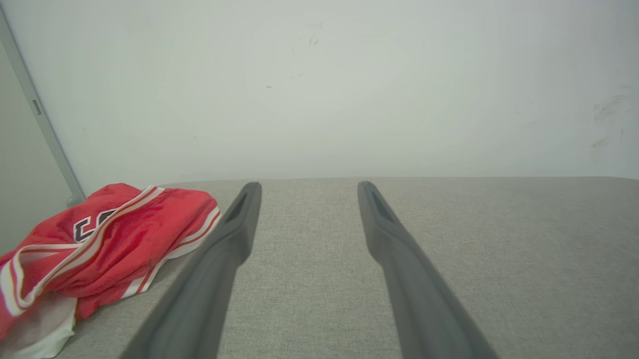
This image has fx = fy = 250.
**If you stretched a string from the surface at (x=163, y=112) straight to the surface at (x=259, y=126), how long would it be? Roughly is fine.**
Roughly 10 in

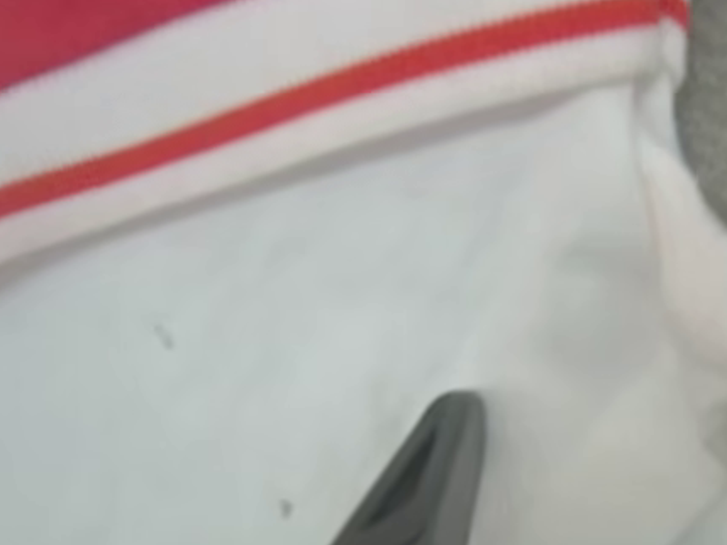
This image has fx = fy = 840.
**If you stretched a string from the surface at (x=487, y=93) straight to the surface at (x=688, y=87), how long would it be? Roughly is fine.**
Roughly 1 in

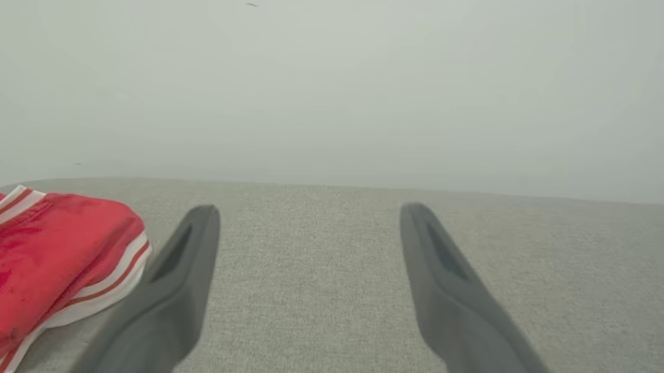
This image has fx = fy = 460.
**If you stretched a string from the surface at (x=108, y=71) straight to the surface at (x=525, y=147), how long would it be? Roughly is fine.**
Roughly 23 in

